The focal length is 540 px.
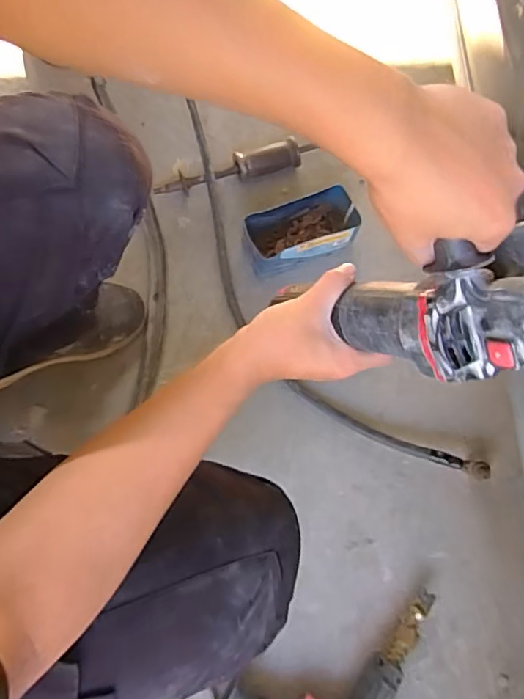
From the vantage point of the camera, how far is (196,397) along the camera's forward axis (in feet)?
1.410

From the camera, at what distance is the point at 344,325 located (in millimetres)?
447

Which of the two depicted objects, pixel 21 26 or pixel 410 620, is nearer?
pixel 21 26

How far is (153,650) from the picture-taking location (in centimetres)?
44.4

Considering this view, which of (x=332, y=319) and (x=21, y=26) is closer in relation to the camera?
(x=21, y=26)

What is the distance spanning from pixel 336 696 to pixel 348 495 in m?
0.210

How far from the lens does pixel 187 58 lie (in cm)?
23.9

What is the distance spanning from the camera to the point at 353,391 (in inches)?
31.26

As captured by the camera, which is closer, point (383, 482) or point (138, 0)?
point (138, 0)

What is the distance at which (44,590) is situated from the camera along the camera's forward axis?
0.364 meters

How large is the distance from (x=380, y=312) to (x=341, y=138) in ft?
0.567

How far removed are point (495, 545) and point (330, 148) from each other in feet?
2.164

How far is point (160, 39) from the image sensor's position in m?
0.232

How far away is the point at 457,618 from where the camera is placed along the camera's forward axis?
2.449 feet

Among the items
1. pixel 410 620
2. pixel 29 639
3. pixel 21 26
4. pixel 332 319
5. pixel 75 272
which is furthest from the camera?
pixel 410 620

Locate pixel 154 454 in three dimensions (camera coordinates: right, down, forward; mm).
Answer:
(-78, 70, 410)

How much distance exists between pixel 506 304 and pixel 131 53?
260 mm

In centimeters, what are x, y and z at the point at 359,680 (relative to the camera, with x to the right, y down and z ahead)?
(11.0, 36.2, 69.9)

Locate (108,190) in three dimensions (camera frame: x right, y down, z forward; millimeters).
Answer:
(-107, -112, 362)

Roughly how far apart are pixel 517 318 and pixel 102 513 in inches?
11.68

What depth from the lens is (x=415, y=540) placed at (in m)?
0.763

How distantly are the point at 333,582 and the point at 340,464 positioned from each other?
138 mm

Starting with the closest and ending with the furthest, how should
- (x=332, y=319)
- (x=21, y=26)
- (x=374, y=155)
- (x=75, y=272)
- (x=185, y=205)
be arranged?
(x=21, y=26)
(x=374, y=155)
(x=75, y=272)
(x=332, y=319)
(x=185, y=205)
